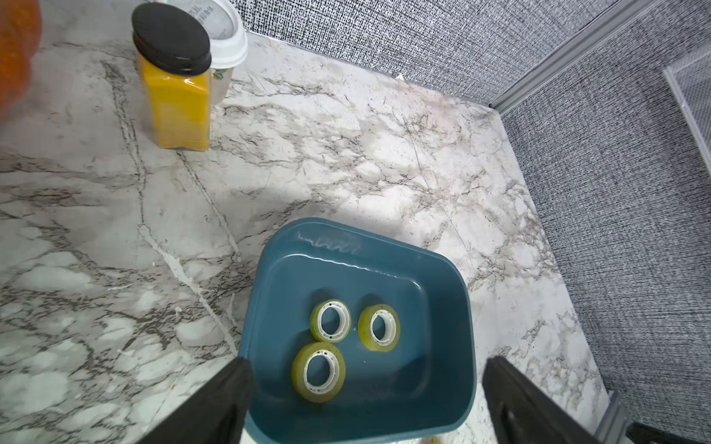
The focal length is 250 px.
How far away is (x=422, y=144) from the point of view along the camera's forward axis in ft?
1.476

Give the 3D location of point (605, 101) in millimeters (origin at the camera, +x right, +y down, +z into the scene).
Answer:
(545, -245, 536)

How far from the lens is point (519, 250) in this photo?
51.6 centimetres

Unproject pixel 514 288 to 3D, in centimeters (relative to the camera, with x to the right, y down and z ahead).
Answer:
(30.0, 11.8, 46.5)

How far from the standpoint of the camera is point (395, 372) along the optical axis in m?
0.287

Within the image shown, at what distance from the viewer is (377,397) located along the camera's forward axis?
0.268m

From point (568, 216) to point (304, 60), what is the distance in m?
0.668

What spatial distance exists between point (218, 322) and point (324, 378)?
0.110m

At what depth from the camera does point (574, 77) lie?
1.876ft

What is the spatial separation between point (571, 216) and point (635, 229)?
10.9cm

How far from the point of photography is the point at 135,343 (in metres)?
0.192

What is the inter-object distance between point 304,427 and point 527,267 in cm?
51.0

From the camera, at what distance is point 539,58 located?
0.592m

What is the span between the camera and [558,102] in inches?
23.66

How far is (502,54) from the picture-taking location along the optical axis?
0.546 meters

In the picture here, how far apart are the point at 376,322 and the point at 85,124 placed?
31.7 cm

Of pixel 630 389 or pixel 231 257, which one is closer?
pixel 231 257

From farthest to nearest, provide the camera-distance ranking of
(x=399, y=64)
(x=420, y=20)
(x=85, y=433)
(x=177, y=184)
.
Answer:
(x=399, y=64) > (x=420, y=20) > (x=177, y=184) > (x=85, y=433)

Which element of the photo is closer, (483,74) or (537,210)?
(483,74)

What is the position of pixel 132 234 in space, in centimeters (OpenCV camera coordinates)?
(-18.0, 0.9, 21.0)

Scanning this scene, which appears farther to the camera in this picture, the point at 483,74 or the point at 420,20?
the point at 483,74

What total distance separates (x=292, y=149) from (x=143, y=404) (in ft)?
0.822

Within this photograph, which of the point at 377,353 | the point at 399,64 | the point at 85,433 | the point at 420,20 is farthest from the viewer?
the point at 399,64
